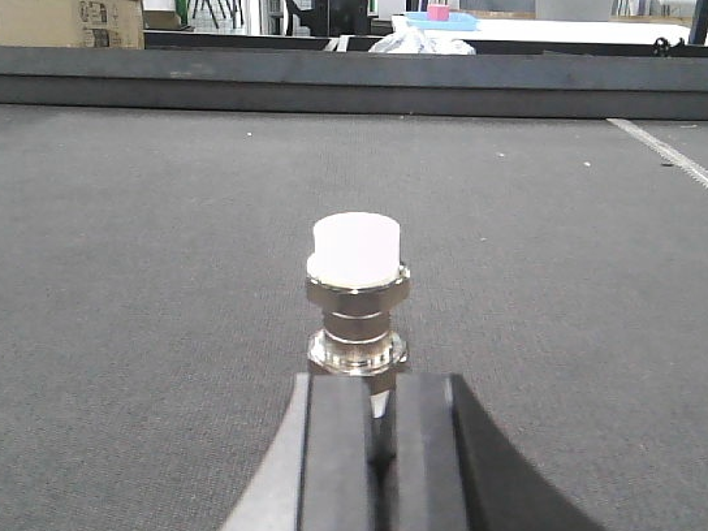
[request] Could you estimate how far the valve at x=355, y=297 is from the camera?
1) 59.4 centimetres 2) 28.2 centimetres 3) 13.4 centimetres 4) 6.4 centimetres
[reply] 2
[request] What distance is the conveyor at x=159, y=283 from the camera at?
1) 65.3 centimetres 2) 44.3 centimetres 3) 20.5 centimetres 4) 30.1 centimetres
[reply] 2
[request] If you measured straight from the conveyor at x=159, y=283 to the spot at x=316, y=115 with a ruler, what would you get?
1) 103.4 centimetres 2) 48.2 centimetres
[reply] 2
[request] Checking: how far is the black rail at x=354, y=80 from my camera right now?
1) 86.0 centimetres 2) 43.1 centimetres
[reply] 1
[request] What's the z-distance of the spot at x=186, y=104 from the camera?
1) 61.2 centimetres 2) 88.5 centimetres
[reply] 2
